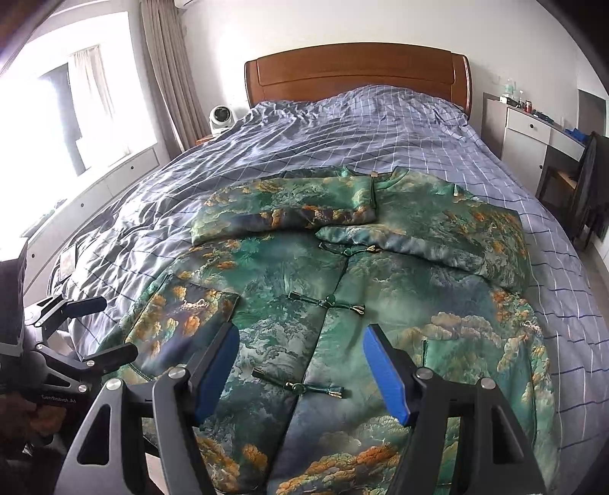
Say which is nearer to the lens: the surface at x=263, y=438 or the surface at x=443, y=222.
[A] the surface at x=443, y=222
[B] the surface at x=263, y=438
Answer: B
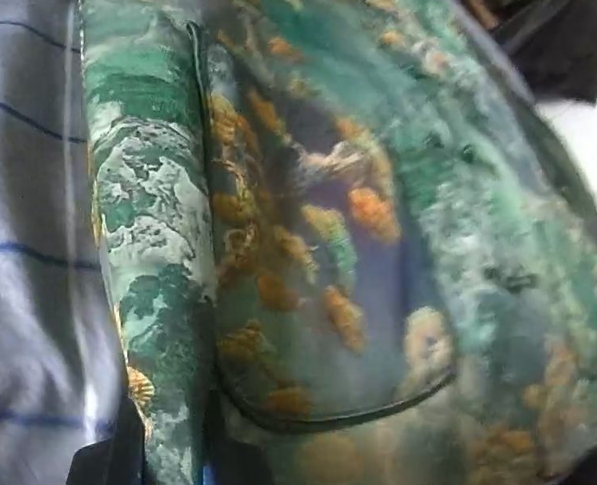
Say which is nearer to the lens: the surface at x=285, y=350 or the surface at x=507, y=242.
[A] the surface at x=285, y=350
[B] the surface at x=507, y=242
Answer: A
